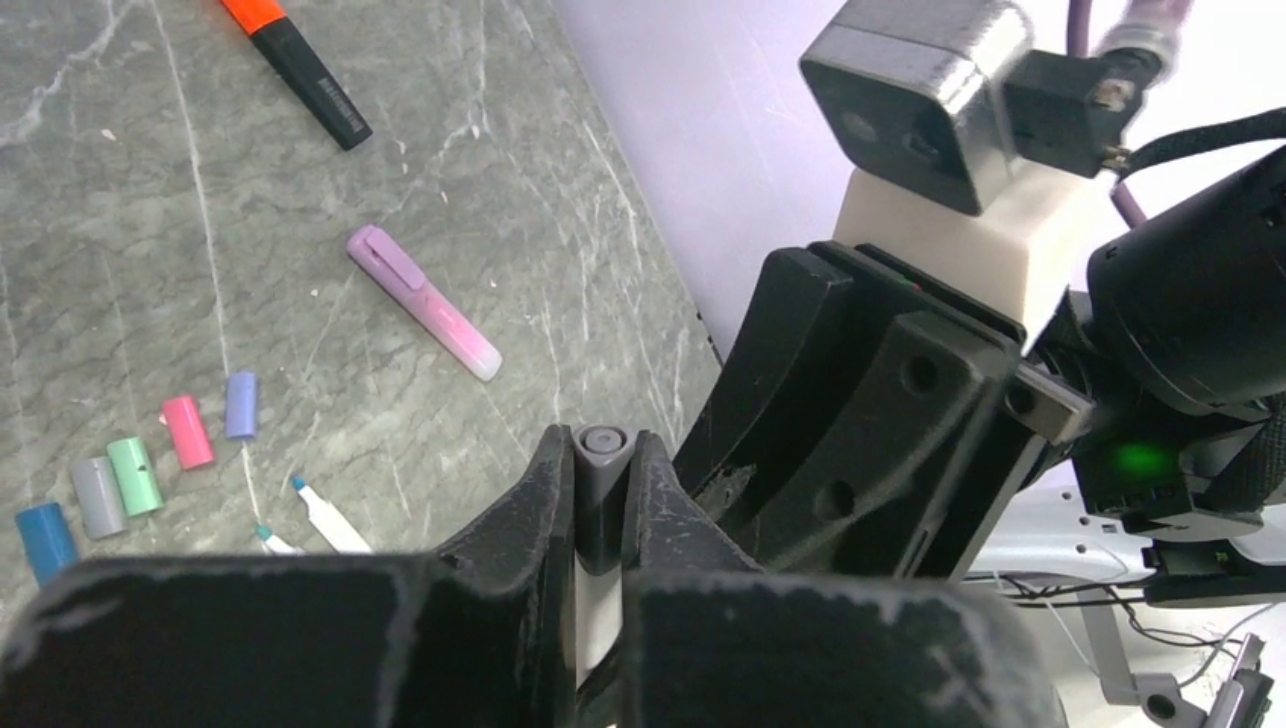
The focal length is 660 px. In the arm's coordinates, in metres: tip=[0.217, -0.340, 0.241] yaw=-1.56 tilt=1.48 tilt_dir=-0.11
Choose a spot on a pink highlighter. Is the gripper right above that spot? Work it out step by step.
Pink highlighter: at (376, 251)
Going straight down, the gripper lands at: (188, 574)
Error right in the image ≈ 0.029 m
Error up in the image ≈ 0.181 m
Image right, in the arm's axes = (cos(yaw), sin(yaw)) = (cos(-1.56), sin(-1.56)) = (0.011, -1.000)
Image up, in the arm's axes = (-sin(yaw), cos(yaw)) = (1.000, 0.011)
Move = error right * image right + error up * image up = 0.029 * (0.011, -1.000) + 0.181 * (1.000, 0.011) = (0.181, -0.027) m
Goal = tip + move = (0.217, -0.340) + (0.181, -0.027) = (0.398, -0.367) m
Length of the move = sqrt(0.181^2 + (-0.027)^2) = 0.183 m
Lined up (within 0.02 m)? 0.183 >= 0.02, so no
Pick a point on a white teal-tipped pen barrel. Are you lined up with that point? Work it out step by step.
White teal-tipped pen barrel: at (328, 519)
Going straight down, the gripper lands at: (188, 574)
Error right in the image ≈ 0.050 m
Error up in the image ≈ 0.035 m
Image right, in the arm's axes = (cos(yaw), sin(yaw)) = (cos(-1.56), sin(-1.56)) = (0.011, -1.000)
Image up, in the arm's axes = (-sin(yaw), cos(yaw)) = (1.000, 0.011)
Move = error right * image right + error up * image up = 0.050 * (0.011, -1.000) + 0.035 * (1.000, 0.011) = (0.036, -0.050) m
Goal = tip + move = (0.217, -0.340) + (0.036, -0.050) = (0.253, -0.390) m
Length of the move = sqrt(0.036^2 + (-0.050)^2) = 0.062 m
Lined up (within 0.02 m)? 0.062 >= 0.02, so no
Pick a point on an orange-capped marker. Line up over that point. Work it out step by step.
Orange-capped marker: at (301, 76)
Going straight down, the gripper lands at: (188, 574)
Error right in the image ≈ -0.039 m, after correcting for the viewing angle (in raw pixels, the point is right of the landing spot)
Error up in the image ≈ 0.263 m
Image right, in the arm's axes = (cos(yaw), sin(yaw)) = (cos(-1.56), sin(-1.56)) = (0.011, -1.000)
Image up, in the arm's axes = (-sin(yaw), cos(yaw)) = (1.000, 0.011)
Move = error right * image right + error up * image up = -0.039 * (0.011, -1.000) + 0.263 * (1.000, 0.011) = (0.263, 0.042) m
Goal = tip + move = (0.217, -0.340) + (0.263, 0.042) = (0.480, -0.298) m
Length of the move = sqrt(0.263^2 + 0.042^2) = 0.266 m
Lined up before moving (within 0.02 m)? 0.266 >= 0.02, so no
